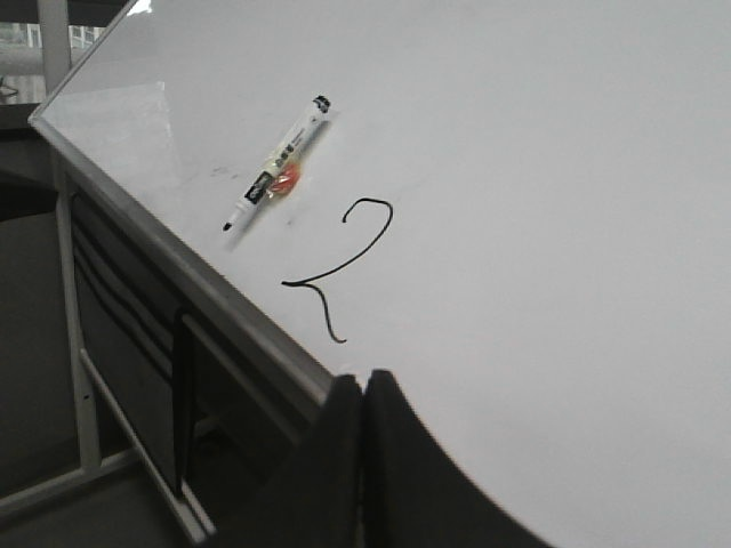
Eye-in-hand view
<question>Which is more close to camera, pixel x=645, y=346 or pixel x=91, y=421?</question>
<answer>Pixel x=645, y=346</answer>
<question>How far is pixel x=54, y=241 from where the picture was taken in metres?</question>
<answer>Around 1.004m</answer>
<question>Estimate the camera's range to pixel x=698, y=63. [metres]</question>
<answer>Around 0.339m</answer>
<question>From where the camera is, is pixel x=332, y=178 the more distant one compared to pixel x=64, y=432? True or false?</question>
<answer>False</answer>
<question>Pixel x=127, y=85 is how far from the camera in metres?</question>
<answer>Around 0.734m</answer>
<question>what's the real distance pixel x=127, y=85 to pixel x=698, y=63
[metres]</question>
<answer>Around 0.657m</answer>
